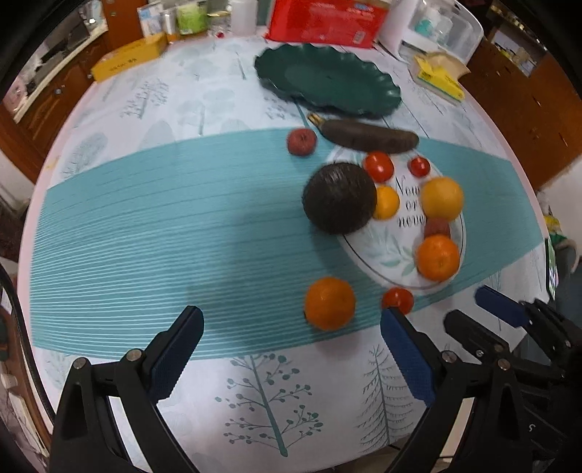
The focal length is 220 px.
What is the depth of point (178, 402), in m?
0.137
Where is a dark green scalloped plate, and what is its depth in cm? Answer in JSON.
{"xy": [324, 76], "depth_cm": 28.5}
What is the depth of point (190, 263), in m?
0.177
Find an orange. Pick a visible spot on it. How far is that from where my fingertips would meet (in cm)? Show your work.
Where the fingertips would meet: pixel (289, 304), depth ~ 13.1 cm
Orange: pixel (330, 299), depth ~ 14.8 cm
Forward = object depth - fingertip depth = 14.8 - 13.1 = 1.7 cm
Right of the fingertips ~ 2.8 cm
Down from the fingertips ~ 0.1 cm
Distance = sqrt(forward**2 + right**2 + down**2) = sqrt(1.7**2 + 2.8**2 + 0.1**2) = 3.3 cm
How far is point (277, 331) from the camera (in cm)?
16.9
